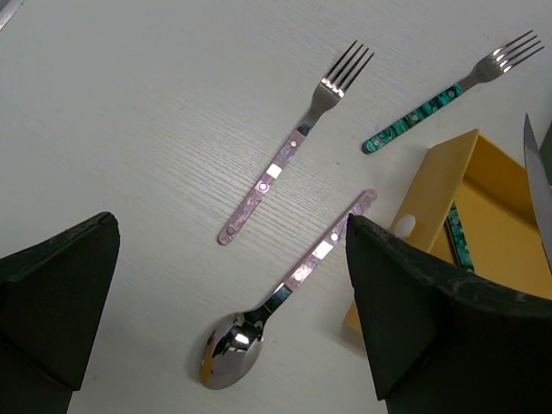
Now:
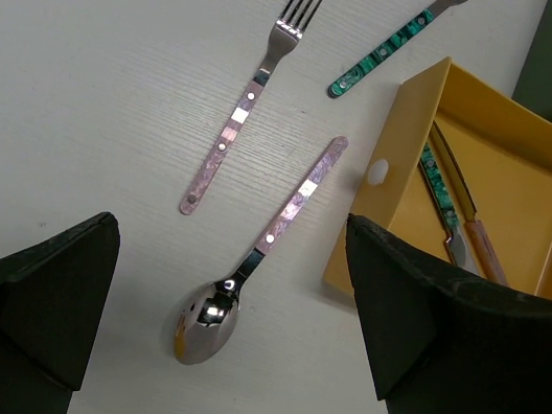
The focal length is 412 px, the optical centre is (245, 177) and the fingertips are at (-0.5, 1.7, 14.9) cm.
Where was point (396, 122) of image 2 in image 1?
[424, 182]
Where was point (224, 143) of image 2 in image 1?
[265, 183]
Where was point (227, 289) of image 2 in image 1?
[254, 320]
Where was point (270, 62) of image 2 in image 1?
[313, 115]
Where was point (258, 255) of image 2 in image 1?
[286, 291]
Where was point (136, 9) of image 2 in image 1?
[199, 57]
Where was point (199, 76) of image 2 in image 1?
[247, 121]
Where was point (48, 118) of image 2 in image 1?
[109, 143]
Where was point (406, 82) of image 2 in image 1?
[434, 146]
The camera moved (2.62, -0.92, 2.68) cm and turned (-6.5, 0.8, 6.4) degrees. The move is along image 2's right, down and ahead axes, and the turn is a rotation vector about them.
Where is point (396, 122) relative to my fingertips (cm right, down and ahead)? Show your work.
In image 1: (424, 182)
Lens distortion: small
Corrected for the turn = (424, 182) rotated by (6.5, -0.8, -6.4) degrees = (415, 116)
Disparity in x = 415 - 396 = 19 px
Pixels from centre = 415 - 245 = 170 px
Depth = (focal length * move right - pixels from centre * move ahead) / disparity = (412 * 2.62 - 170 * 2.68) / 19 = (1079.44 - 455.6) / 19 = 623.84 / 19 = 32.8 cm
Right of the camera = (x - centre x) * depth / focal length = (396 - 245) * 32.8 / 412 = 12.0 cm
Down from the camera = (y - centre y) * depth / focal length = (122 - 177) * 32.8 / 412 = -4.4 cm
From the fingertips = (right, down, depth) - fingertips = (12.0, -4.4, 32.8) - (-0.5, 1.7, 14.9) = (12.5, -6.1, 17.9) cm
Between the fingers? no
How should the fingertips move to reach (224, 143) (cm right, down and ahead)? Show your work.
In image 1: (265, 183)
Lens distortion: small
Corrected for the turn = (265, 183) rotated by (6.5, -0.8, -6.4) degrees = (257, 134)
Disparity in x = 257 - 224 = 33 px
Pixels from centre = 257 - 245 = 12 px
Depth = (focal length * move right - pixels from centre * move ahead) / disparity = (412 * 2.62 - 12 * 2.68) / 33 = (1079.44 - 32.16) / 33 = 1047.28 / 33 = 31.7 cm
Right of the camera = (x - centre x) * depth / focal length = (224 - 245) * 31.7 / 412 = -1.6 cm
Down from the camera = (y - centre y) * depth / focal length = (143 - 177) * 31.7 / 412 = -2.6 cm
From the fingertips = (right, down, depth) - fingertips = (-1.6, -2.6, 31.7) - (-0.5, 1.7, 14.9) = (-1.1, -4.3, 16.8) cm
Between the fingers? no
